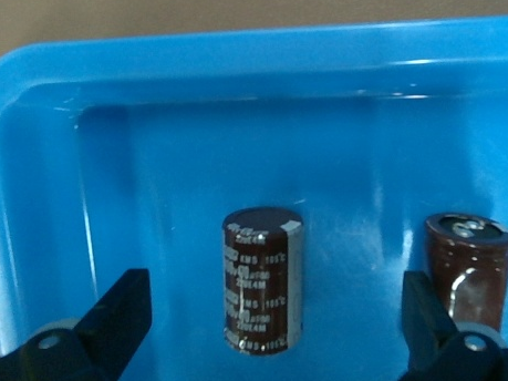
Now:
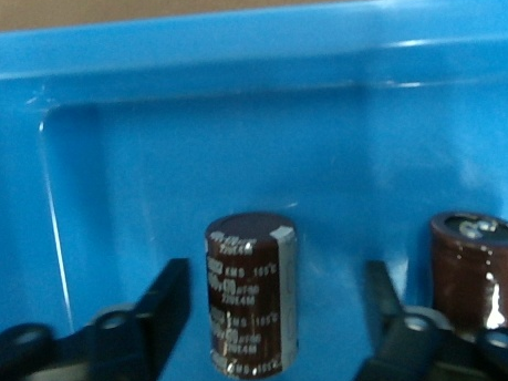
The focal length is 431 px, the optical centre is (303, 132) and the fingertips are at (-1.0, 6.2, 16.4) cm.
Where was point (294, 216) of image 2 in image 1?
[303, 211]
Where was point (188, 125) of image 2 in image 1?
[209, 126]
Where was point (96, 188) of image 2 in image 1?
[124, 181]
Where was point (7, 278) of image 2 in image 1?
[44, 257]
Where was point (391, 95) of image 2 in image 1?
[394, 106]
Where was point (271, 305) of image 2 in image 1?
[280, 289]
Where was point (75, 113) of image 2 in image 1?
[107, 112]
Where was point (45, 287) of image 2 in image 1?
[77, 267]
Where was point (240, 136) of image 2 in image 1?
[257, 138]
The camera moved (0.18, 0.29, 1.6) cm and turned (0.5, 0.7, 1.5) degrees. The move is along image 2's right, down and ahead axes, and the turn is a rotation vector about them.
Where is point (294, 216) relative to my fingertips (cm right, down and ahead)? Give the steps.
Same point in image 1: (303, 211)
Lens distortion: small
With the camera's turn undone = (303, 211) rotated by (-0.5, -0.7, -1.5) degrees = (300, 215)
Disparity in x = 300 - 294 = 6 px, too small to triangulate
Depth by eye ≈ 15.5 cm
Right of the camera = (x - centre x) · depth / focal length = (294 - 303) · 15.5 / 431 = -0.3 cm
Down from the camera = (y - centre y) · depth / focal length = (216 - 132) · 15.5 / 431 = 3.0 cm
From the fingertips = (right, down, depth) - fingertips = (-0.3, 3.0, 15.5) - (-1.0, 6.2, 16.4) = (0.7, -3.2, -0.9) cm
Between the fingers? no
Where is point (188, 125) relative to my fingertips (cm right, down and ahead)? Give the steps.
Same point in image 1: (209, 126)
Lens distortion: small
With the camera's turn undone = (209, 126) rotated by (-0.5, -0.7, -1.5) degrees = (203, 132)
Disparity in x = 203 - 188 = 15 px
Pixels from centre = 203 - 303 = -100 px
Depth = (focal length · move right - pixels from centre · move ahead) / disparity = (431 · 0.18 - (-100) · 1.6) / 15 = (77.58 - (-160)) / 15 = 237.58 / 15 = 15.8 cm
Right of the camera = (x - centre x) · depth / focal length = (188 - 303) · 15.8 / 431 = -4.2 cm
Down from the camera = (y - centre y) · depth / focal length = (125 - 132) · 15.8 / 431 = -0.3 cm
From the fingertips = (right, down, depth) - fingertips = (-4.2, -0.3, 15.8) - (-1.0, 6.2, 16.4) = (-3.2, -6.5, -0.6) cm
Between the fingers? no
